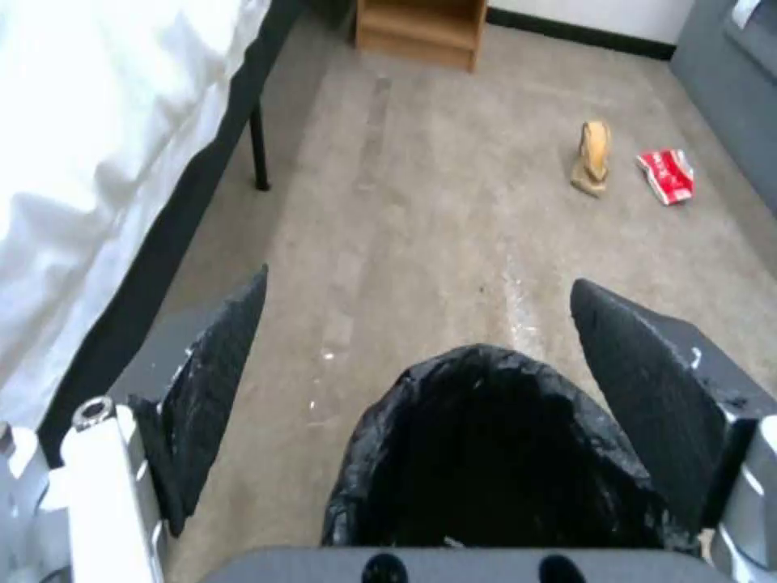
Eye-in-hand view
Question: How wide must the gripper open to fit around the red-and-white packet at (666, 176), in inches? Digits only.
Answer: 4.9

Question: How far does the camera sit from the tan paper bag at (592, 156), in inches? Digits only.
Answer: 39.3

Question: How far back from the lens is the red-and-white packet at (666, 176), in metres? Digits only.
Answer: 1.072

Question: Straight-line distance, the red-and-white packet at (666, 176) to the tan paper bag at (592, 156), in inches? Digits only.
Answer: 10.0

